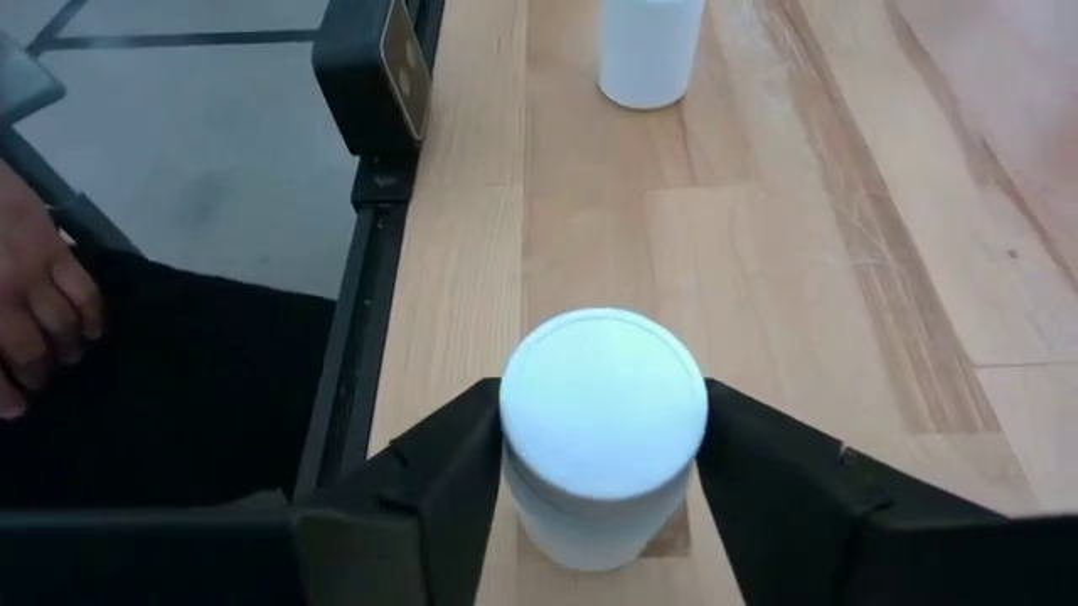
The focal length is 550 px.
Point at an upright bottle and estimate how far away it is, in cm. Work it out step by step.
Pixel: (602, 419)
Edge pixels: (504, 439), (703, 439)
Size in the image = 703 - 504 = 199 px
Physical size ≈ 3.3 cm
Distance from the camera = focal length × physical size / size in the image = 550 × 3.3 / 199 = 9.1 cm
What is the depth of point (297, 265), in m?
1.237
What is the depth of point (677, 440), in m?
0.089
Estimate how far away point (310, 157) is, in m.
1.426
